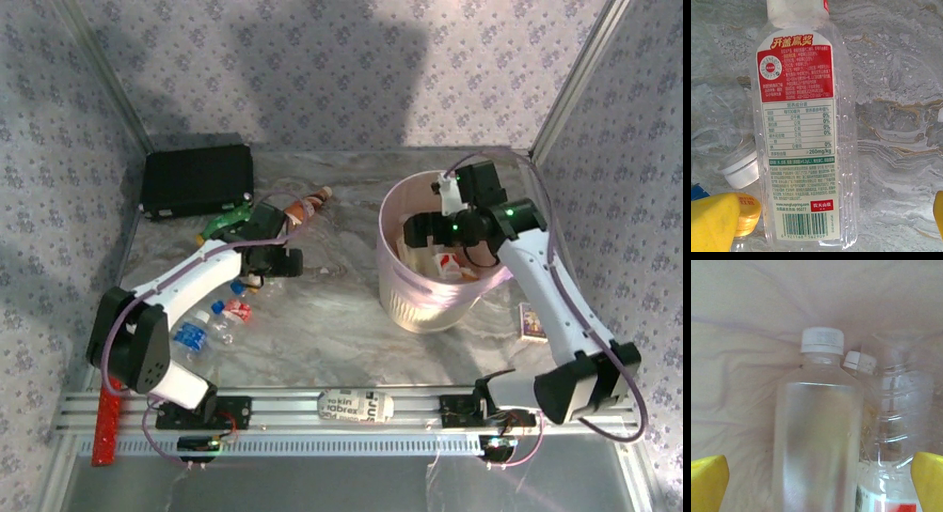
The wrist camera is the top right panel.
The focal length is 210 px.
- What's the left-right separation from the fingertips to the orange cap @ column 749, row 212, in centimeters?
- 5.9cm to the left.
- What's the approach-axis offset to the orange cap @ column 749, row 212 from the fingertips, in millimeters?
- 32mm.
